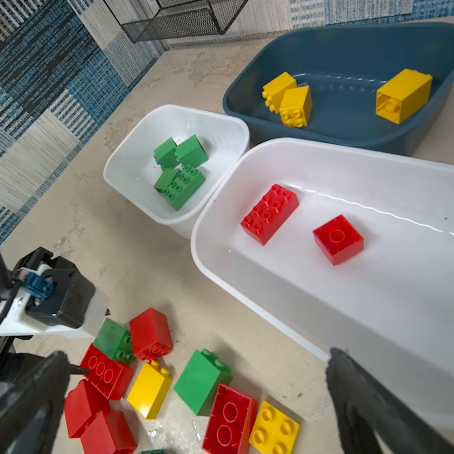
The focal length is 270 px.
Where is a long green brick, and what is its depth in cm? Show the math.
Pixel: (206, 373)
Edges: (184, 370), (216, 391)
Size in the image = √((216 - 184)² + (391 - 370)²) = 38 px
Actual size ≈ 3.4 cm
Distance = focal length · actual size / size in the image = 270 · 3.4 / 38 = 24.2 cm
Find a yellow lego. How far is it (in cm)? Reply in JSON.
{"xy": [404, 94], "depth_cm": 28.3}
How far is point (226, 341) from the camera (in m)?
0.28
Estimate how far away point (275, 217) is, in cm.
30.3
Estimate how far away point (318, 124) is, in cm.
36.1
